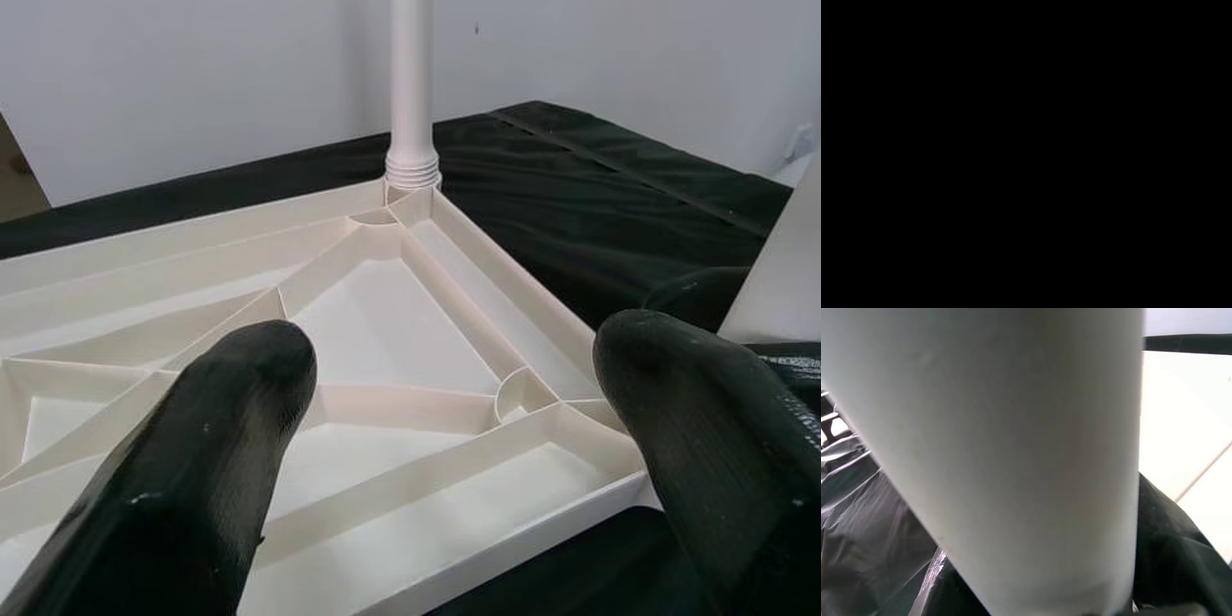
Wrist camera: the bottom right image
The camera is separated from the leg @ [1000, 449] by 4.3 cm.
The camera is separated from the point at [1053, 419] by 4.2 cm.
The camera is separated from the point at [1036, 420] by 4.1 cm.
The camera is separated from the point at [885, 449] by 4.6 cm.
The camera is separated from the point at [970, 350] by 3.6 cm.
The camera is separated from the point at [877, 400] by 4.0 cm.
